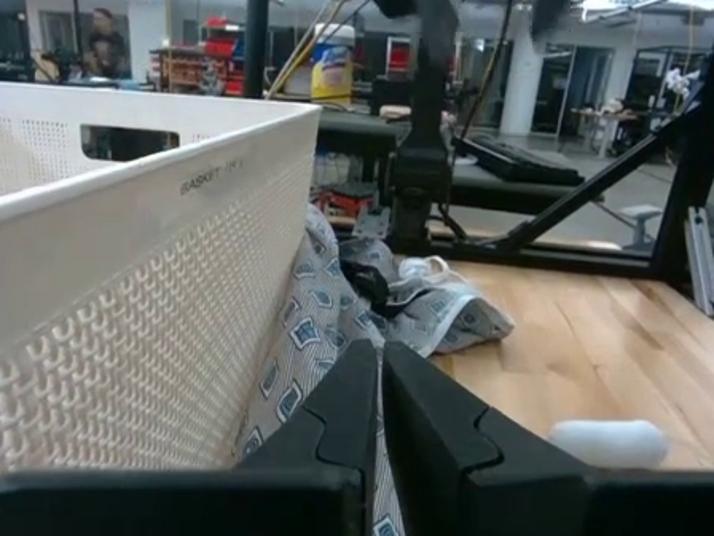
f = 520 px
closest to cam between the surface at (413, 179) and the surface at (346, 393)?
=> the surface at (346, 393)
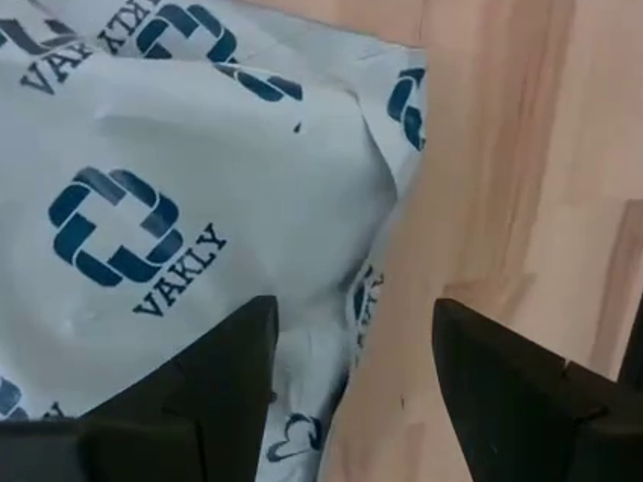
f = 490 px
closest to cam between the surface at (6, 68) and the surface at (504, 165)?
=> the surface at (6, 68)
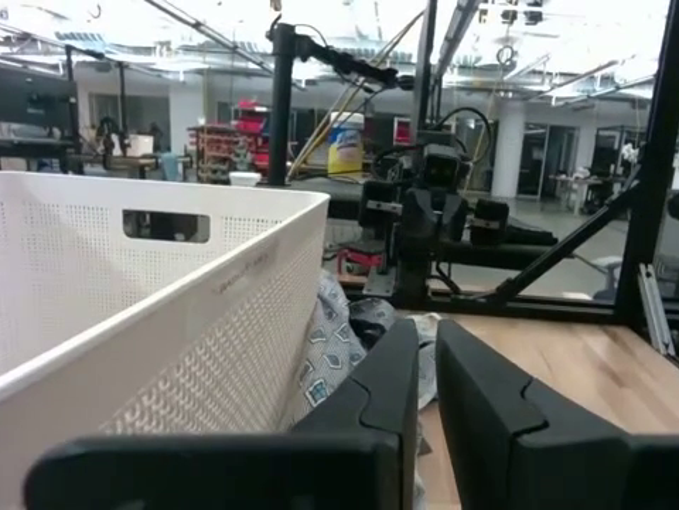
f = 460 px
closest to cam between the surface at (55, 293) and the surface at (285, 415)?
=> the surface at (285, 415)
